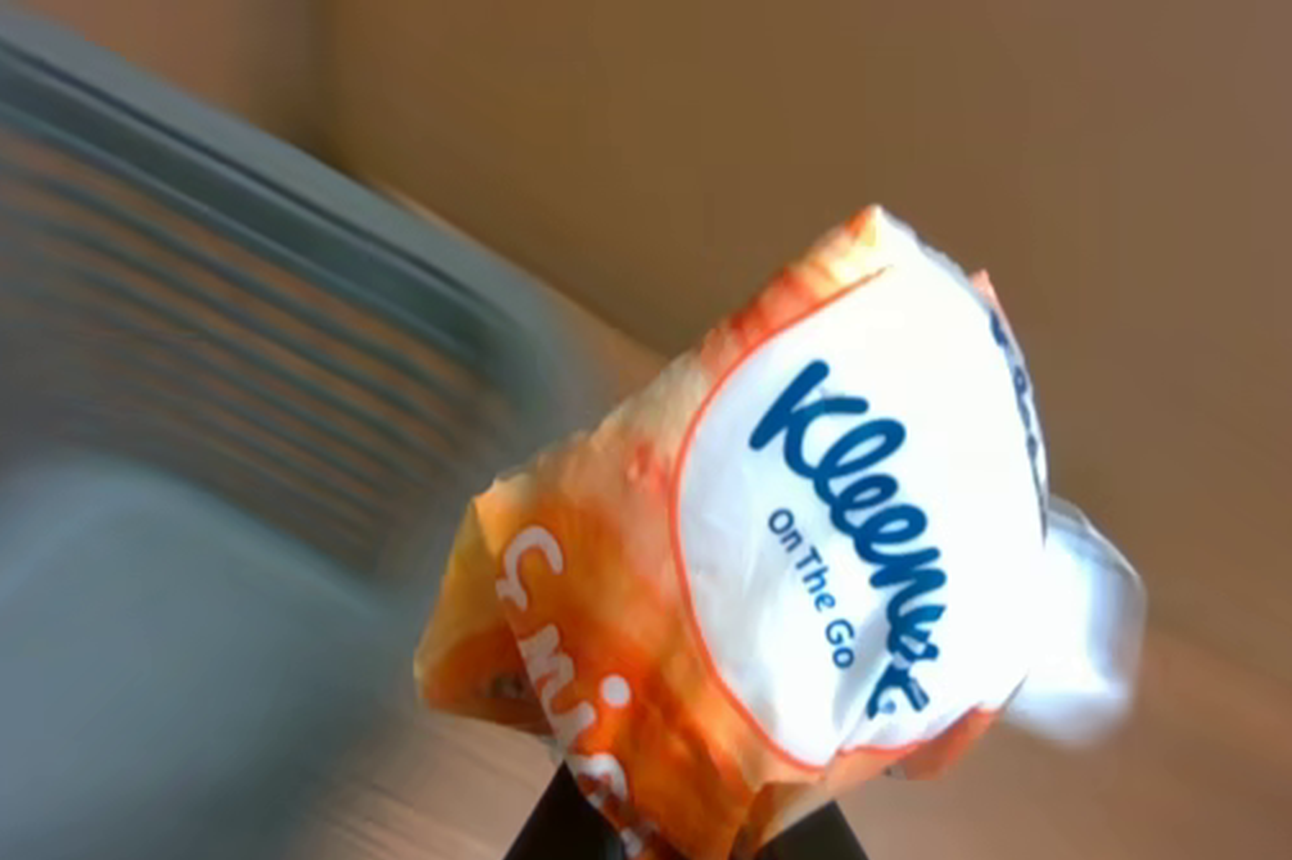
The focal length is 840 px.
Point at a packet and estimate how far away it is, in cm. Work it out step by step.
Pixel: (738, 589)
Opposite edges: (558, 744), (1028, 396)
Size in pixels = sqrt((1028 - 558)^2 + (744 - 396)^2) = 585 px
Actual size ≈ 5.0 cm
Depth = focal length * actual size / size in pixels = 840 * 5.0 / 585 = 7.2 cm
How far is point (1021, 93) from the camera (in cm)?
45.0
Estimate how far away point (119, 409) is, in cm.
43.4
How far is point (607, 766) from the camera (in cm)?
6.8
